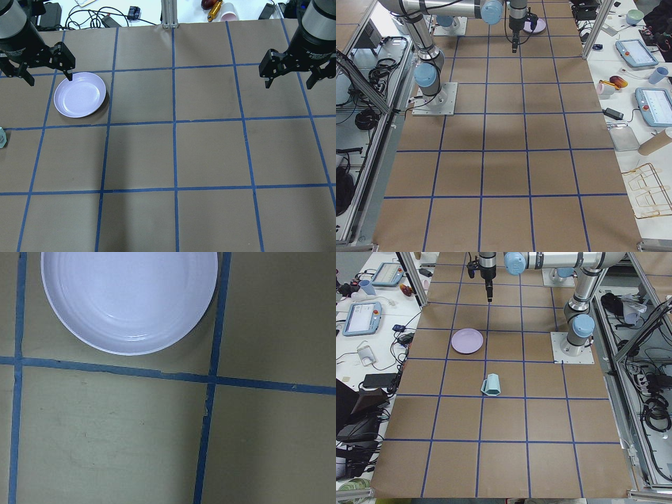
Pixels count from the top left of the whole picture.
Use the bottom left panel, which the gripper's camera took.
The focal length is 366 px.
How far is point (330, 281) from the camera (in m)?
0.44
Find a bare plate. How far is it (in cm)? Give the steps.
Position in the image: (131, 273)
Endpoints: (42, 276), (217, 276)
Apparent size = 217 - 42 = 175 px
Actual size ≈ 20.4 cm
Depth = focal length · actual size / apparent size = 366 · 20.4 / 175 = 42.7 cm
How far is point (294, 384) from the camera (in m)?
0.46
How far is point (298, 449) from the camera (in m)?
0.47
